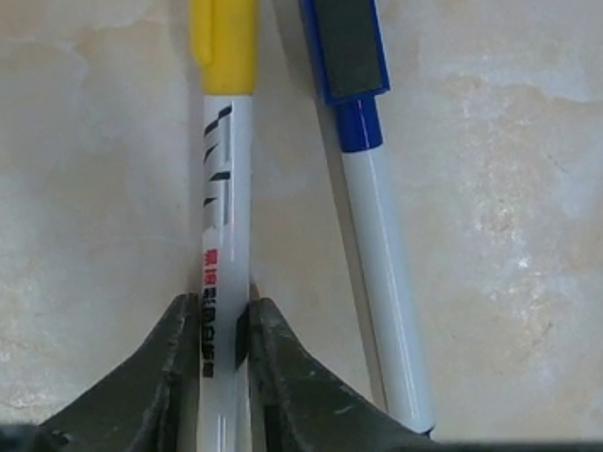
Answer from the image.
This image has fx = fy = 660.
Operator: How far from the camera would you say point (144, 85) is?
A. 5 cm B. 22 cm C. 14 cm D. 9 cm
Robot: C.
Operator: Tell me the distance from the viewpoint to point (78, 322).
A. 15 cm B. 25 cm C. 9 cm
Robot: A.
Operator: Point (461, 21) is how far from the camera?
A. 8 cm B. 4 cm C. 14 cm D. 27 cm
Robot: C.
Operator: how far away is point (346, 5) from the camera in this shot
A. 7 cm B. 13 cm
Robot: B.
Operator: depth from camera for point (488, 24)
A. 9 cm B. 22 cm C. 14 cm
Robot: C.
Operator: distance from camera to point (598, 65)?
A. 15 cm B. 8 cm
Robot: A.
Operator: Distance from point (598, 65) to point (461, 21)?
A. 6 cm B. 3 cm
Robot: B.
